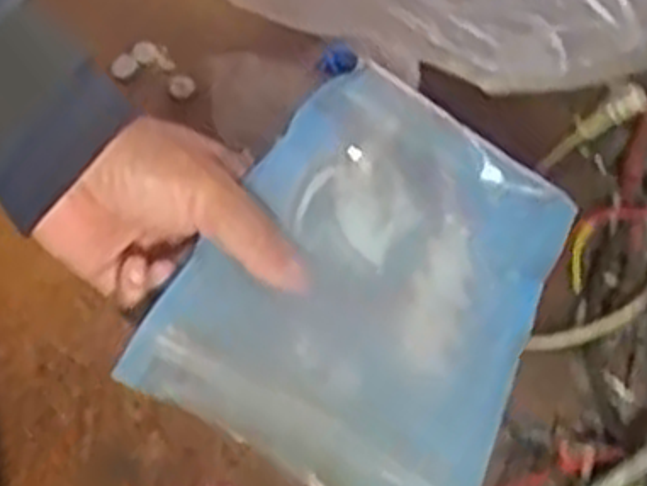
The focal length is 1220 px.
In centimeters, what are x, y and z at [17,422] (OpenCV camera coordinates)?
(-16.3, 9.5, 66.2)

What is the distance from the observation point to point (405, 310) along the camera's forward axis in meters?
0.564

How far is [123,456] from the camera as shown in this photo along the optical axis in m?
0.652

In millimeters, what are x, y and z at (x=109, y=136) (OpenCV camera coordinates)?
(-89, -45, 512)

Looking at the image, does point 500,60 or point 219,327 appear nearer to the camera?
point 219,327

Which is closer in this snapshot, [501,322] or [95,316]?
[501,322]

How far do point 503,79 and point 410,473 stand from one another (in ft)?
0.948

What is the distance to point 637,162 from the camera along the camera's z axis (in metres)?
0.747

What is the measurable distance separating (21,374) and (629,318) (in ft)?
1.105

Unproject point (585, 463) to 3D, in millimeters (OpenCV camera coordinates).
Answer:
(138, 116, 641)

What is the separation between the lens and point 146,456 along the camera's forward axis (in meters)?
0.651

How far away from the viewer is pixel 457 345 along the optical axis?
1.846 feet

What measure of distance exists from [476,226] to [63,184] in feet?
0.655

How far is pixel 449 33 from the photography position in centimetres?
72.8

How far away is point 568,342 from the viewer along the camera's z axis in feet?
2.228

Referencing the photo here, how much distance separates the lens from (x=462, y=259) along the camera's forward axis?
1.929 feet

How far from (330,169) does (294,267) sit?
67 mm

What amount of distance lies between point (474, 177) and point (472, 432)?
130 mm

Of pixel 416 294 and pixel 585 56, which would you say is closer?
pixel 416 294

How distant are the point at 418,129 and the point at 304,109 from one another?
0.058m

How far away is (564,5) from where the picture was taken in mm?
692
